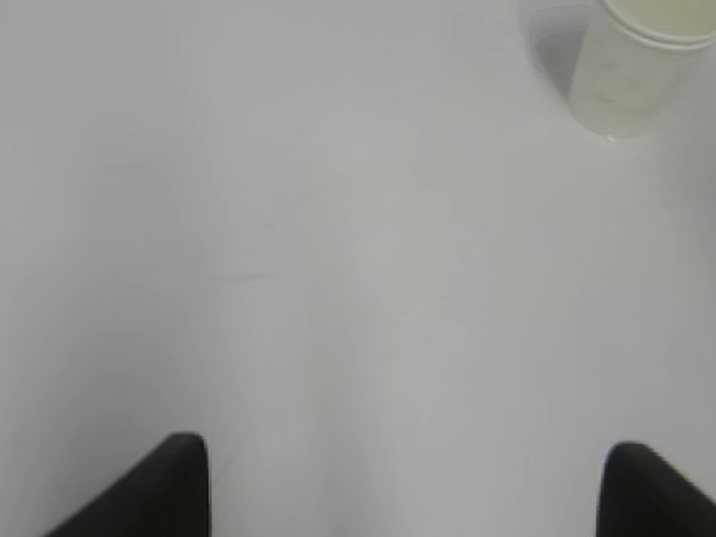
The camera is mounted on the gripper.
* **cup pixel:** (646,39)
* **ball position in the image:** Ball not visible.
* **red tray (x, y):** Not in the image.
